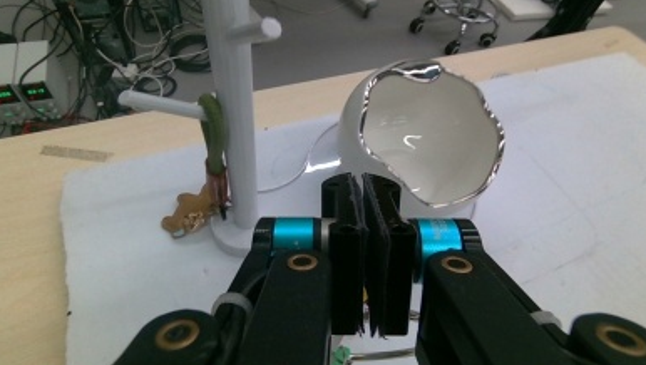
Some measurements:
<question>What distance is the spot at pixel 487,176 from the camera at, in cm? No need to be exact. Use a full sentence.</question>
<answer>The camera sees the spot at pixel 487,176 at a depth of 29 centimetres.</answer>
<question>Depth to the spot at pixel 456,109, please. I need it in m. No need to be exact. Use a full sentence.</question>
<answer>From the viewpoint of this photo, the spot at pixel 456,109 is 0.32 metres away.</answer>
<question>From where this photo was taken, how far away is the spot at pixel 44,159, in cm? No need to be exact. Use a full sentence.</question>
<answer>The distance between the lens and the spot at pixel 44,159 is 36 centimetres.</answer>
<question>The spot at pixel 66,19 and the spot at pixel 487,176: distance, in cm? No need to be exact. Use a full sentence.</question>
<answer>From the spot at pixel 66,19 to the spot at pixel 487,176 it is 144 centimetres.</answer>
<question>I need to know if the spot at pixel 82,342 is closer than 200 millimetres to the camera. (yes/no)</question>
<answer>no</answer>
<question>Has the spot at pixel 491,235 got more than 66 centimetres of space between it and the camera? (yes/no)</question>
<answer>no</answer>
